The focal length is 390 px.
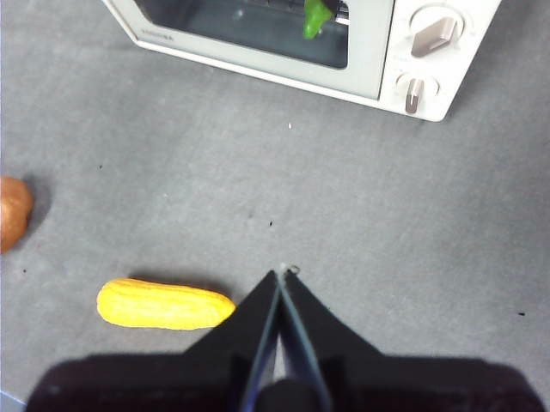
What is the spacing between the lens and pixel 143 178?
1.457 ft

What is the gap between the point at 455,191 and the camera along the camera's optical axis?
0.39 m

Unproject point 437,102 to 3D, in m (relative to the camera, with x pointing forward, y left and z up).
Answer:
(0.356, -0.143, 0.094)

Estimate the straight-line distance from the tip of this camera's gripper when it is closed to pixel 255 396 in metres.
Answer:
0.06

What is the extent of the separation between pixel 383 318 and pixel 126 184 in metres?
0.31

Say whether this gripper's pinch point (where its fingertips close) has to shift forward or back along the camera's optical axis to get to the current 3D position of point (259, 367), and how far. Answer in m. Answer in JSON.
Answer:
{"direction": "back", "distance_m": 0.045}

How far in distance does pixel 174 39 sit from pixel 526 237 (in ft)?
1.37

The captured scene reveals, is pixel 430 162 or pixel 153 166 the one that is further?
pixel 153 166

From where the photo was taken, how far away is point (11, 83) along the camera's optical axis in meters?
0.51

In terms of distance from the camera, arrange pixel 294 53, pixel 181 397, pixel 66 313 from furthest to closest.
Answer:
1. pixel 66 313
2. pixel 294 53
3. pixel 181 397

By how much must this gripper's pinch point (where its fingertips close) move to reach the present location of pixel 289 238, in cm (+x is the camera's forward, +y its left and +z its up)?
(26.8, -0.8, -0.9)

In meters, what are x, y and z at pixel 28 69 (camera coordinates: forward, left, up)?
(0.513, 0.334, 0.179)

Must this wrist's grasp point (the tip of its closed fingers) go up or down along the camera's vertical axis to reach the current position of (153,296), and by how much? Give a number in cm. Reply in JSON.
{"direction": "down", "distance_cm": 6.0}

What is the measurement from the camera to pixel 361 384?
54mm

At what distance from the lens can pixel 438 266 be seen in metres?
0.37

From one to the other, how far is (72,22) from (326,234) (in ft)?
1.48

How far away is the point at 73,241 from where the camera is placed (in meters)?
0.43

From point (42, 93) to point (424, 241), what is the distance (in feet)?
1.63

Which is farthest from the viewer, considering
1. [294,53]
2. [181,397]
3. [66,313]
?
[66,313]

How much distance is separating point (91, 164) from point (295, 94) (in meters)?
0.25

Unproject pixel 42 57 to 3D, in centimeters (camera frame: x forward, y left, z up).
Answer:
(51.5, 31.8, 19.5)

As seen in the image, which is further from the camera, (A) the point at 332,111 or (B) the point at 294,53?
(A) the point at 332,111

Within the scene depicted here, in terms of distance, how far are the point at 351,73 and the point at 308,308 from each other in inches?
12.27

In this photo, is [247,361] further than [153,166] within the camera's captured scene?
No

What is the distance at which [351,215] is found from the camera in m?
0.40

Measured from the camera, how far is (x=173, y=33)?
0.42 metres

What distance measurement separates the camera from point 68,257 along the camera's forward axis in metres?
0.43
